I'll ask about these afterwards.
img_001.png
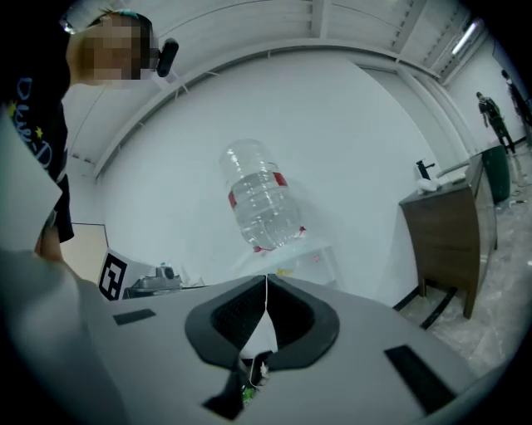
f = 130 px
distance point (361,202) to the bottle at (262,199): 57.8 cm
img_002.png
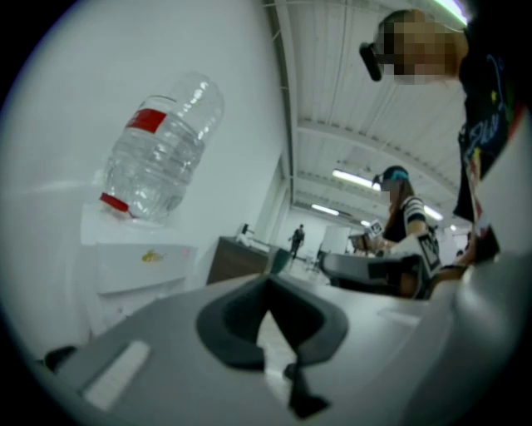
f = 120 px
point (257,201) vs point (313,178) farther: point (313,178)
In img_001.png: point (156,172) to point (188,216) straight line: 55.6 cm
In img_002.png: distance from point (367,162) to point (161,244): 318.9 cm
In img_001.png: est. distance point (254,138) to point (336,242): 77.8 cm
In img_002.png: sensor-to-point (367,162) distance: 211.8 cm
